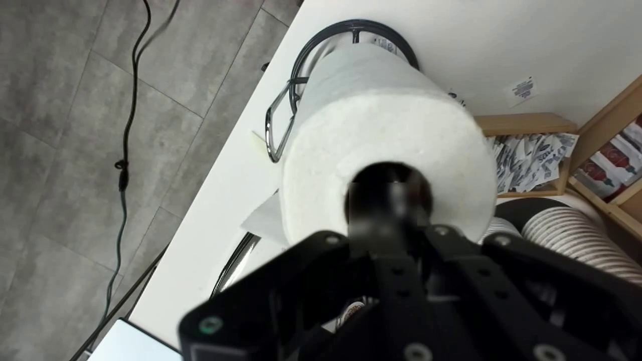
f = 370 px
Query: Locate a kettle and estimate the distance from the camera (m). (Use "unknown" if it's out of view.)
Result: unknown
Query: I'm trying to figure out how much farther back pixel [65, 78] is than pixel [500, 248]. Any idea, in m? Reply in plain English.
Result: 1.27 m farther.
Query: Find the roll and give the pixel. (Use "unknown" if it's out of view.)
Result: [325, 130]
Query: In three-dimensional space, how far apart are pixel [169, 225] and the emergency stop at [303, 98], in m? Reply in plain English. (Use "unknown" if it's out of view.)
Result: unknown
